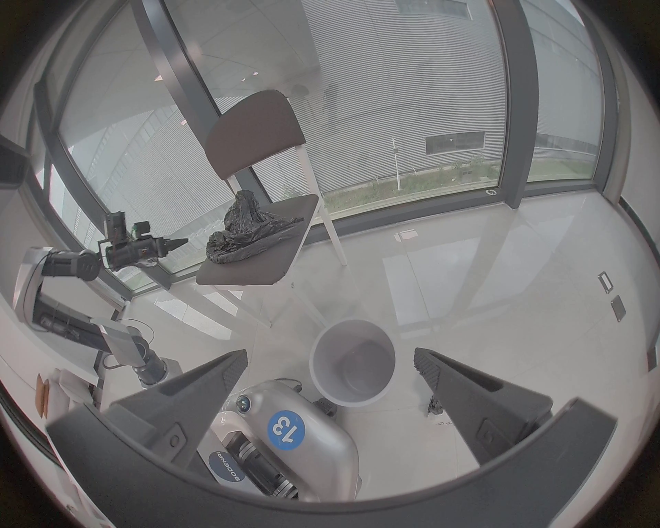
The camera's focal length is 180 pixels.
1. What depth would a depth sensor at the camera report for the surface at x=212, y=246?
approx. 0.505 meters
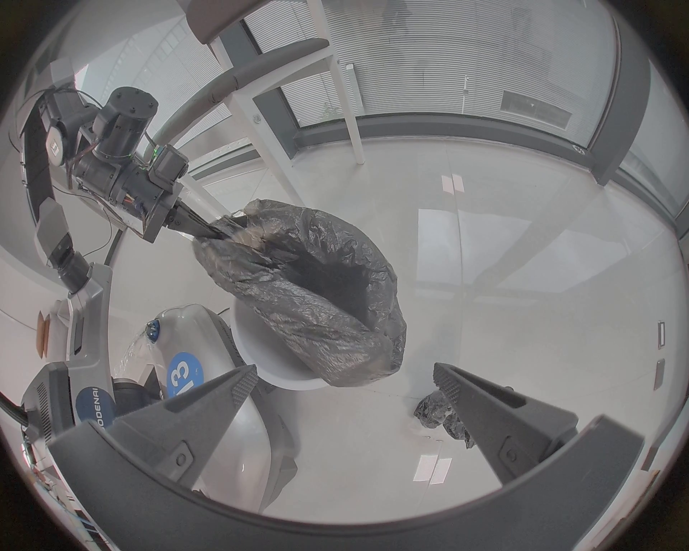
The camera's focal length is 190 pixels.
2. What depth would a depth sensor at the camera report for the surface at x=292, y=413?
approx. 0.396 meters
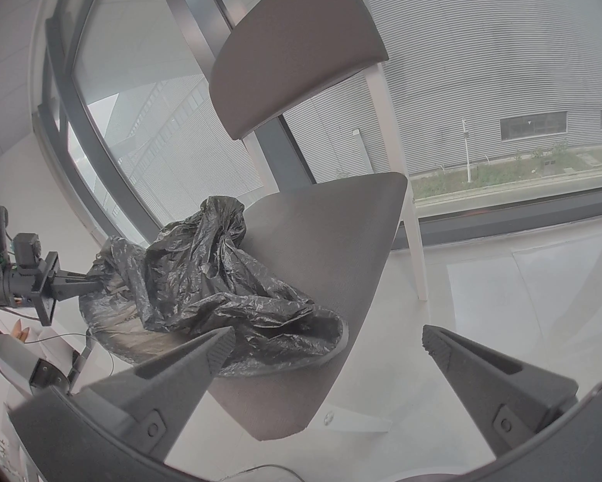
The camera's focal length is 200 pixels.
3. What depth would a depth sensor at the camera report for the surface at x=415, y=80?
approx. 0.390 meters
